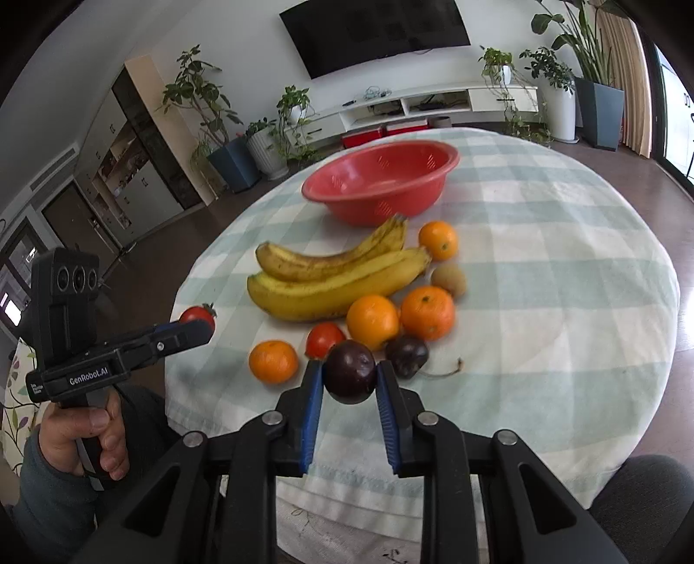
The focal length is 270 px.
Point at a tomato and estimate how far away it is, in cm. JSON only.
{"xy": [324, 336], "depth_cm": 18.7}
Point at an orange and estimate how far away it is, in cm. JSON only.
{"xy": [372, 316], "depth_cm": 17.7}
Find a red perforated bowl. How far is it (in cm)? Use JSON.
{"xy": [369, 185], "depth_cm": 36.7}
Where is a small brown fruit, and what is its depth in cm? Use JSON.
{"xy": [446, 277], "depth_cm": 18.9}
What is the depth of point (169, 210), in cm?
294.8
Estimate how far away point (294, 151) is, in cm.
200.0
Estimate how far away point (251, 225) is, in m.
0.43
